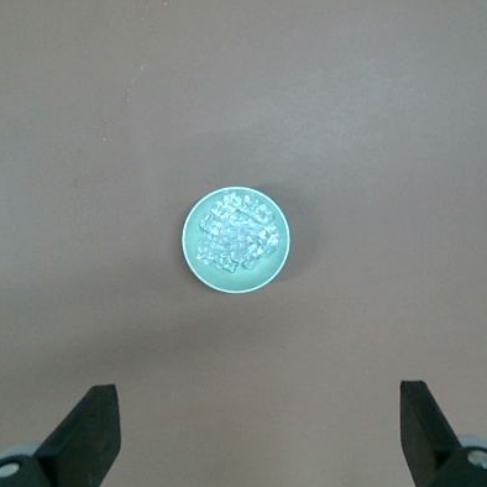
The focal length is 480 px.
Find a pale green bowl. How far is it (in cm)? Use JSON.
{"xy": [241, 282], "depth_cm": 62.0}
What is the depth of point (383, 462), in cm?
68.5
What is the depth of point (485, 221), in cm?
66.8
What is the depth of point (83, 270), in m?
0.636
